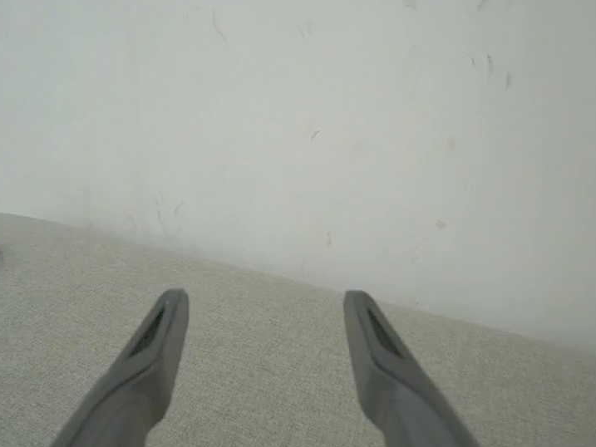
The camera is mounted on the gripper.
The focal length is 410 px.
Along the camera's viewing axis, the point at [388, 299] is 0.523m out.
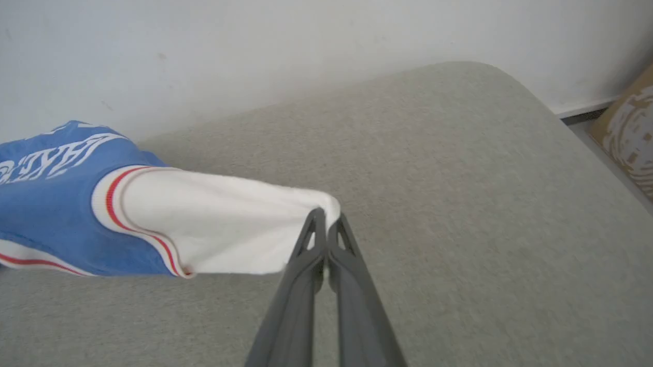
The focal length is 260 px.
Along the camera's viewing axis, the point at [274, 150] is 0.270m out.
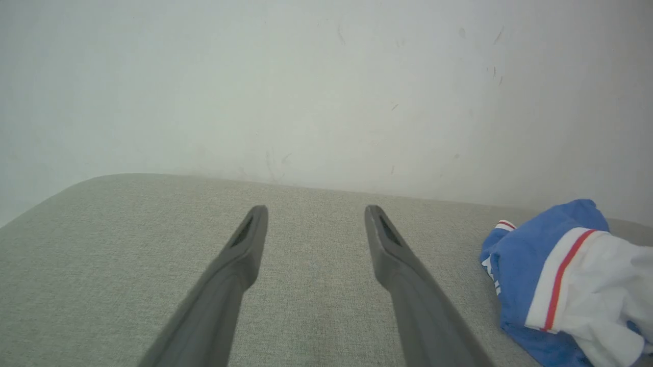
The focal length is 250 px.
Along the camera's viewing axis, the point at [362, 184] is 0.561m out.
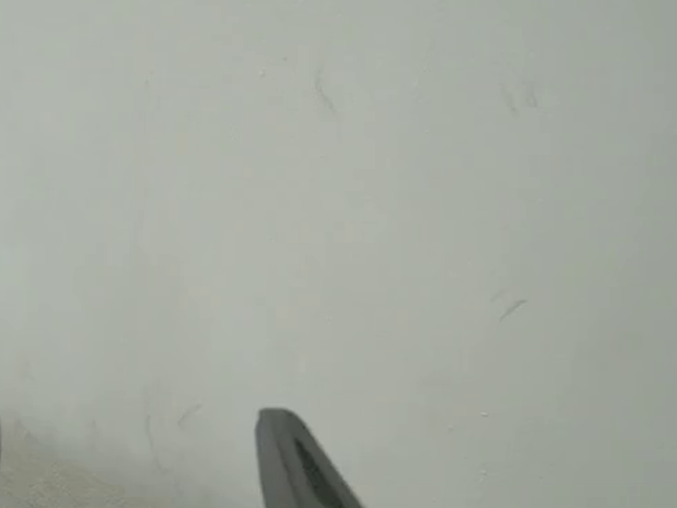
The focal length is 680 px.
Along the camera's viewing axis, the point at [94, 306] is 0.510m out.
